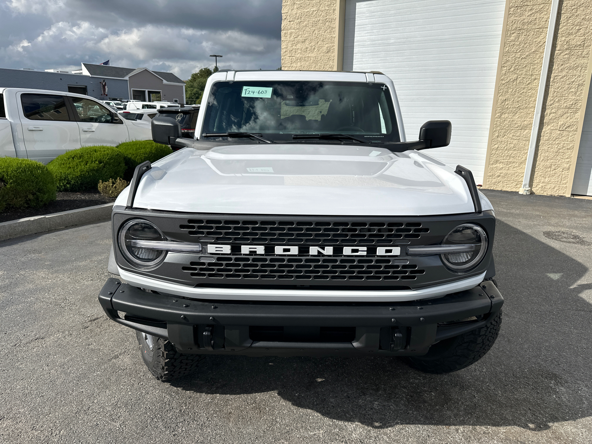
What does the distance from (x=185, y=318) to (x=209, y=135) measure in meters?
1.80

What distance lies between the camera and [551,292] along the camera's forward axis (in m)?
4.07

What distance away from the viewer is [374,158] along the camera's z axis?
8.75ft

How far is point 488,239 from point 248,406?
162 centimetres

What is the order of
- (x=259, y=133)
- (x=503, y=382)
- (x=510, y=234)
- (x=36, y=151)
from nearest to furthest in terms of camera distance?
(x=503, y=382) < (x=259, y=133) < (x=510, y=234) < (x=36, y=151)

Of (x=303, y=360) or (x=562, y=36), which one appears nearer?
(x=303, y=360)

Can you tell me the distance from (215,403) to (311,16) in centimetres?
1144

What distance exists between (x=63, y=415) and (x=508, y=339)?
3.07 metres

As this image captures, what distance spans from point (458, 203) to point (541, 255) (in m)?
3.99

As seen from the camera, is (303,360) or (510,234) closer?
(303,360)

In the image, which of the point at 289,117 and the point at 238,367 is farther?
the point at 289,117

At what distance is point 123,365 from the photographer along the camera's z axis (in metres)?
2.79

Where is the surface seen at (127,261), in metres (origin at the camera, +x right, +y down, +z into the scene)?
(-0.82, 0.19, 2.01)

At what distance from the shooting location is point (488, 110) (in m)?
9.90

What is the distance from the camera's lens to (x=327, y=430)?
7.30 feet

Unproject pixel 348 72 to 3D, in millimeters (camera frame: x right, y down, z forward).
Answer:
(466, -1332, 3668)

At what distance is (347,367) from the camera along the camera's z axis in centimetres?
278

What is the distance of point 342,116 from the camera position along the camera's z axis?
136 inches

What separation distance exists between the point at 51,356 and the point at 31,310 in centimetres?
90

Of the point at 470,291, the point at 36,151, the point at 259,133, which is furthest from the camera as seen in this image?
the point at 36,151

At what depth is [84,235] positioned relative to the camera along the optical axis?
588cm

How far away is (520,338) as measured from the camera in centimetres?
319

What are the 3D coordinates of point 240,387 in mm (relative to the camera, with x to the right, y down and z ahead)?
(-347, 1030, 2564)
